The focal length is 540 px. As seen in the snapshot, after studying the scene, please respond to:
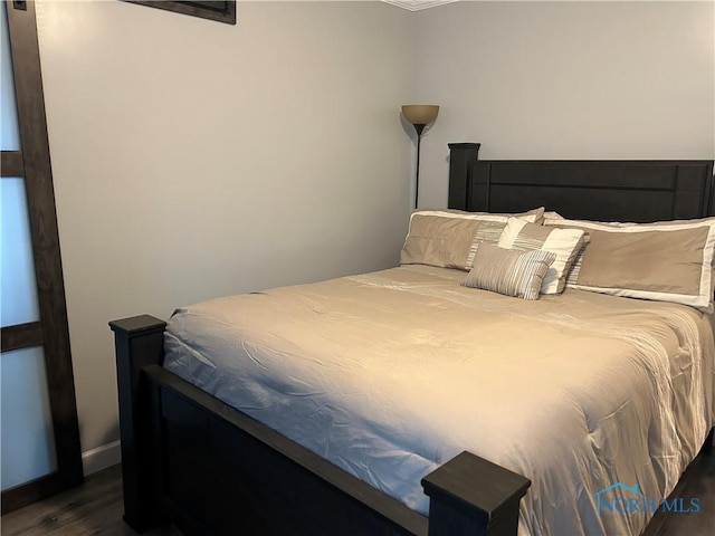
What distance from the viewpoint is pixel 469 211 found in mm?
3385

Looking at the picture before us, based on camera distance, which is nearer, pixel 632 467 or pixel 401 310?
pixel 632 467

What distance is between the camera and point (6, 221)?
1973 millimetres

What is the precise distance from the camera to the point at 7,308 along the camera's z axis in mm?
2016

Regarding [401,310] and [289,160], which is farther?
[289,160]

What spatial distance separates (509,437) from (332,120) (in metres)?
2.44

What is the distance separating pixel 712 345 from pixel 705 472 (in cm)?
58

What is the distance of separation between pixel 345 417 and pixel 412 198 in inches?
104

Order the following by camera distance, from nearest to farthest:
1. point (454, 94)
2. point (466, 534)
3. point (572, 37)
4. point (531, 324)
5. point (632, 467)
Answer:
point (466, 534) → point (632, 467) → point (531, 324) → point (572, 37) → point (454, 94)

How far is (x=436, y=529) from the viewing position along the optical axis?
1022mm

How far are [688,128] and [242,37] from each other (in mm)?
2228

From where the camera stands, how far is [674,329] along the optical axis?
1.97 m

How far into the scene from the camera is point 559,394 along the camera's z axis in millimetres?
1350

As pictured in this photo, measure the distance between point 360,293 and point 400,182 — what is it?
1.53 metres

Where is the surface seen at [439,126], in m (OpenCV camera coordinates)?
(0.54, -0.93, 3.60)

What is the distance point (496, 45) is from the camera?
3.25 metres

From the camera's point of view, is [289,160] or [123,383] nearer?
[123,383]

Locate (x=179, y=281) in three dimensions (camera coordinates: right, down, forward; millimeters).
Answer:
(-856, 67, 2617)

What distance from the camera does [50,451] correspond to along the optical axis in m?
2.22

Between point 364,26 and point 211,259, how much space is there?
5.66ft

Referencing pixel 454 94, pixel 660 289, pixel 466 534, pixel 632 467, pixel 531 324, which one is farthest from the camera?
pixel 454 94

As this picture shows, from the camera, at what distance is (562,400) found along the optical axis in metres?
1.33

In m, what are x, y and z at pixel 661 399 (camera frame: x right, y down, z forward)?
(0.96, 0.41, 1.72)
